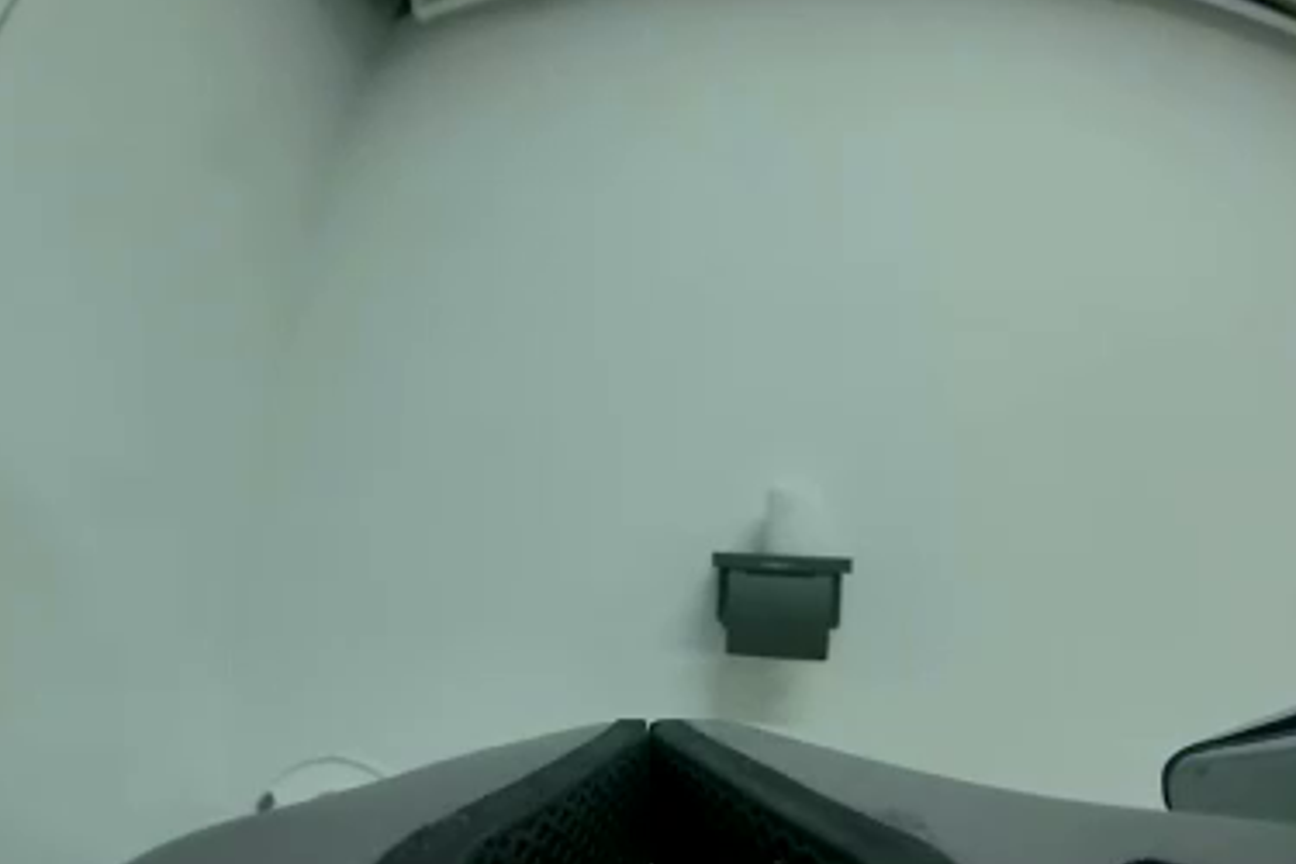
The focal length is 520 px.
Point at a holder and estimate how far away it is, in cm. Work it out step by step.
Location: (786, 599)
Endpoints: (716, 601), (840, 611)
Apparent span = √((840 - 716)² + (611 - 601)²) = 124 px
True span ≈ 15.4 cm
Depth = focal length × true span / apparent span = 520 × 15.4 / 124 = 64.6 cm
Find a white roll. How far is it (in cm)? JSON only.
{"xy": [793, 516], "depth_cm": 68.0}
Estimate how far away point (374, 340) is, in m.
0.961
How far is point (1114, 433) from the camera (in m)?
0.635
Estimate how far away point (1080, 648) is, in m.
0.595
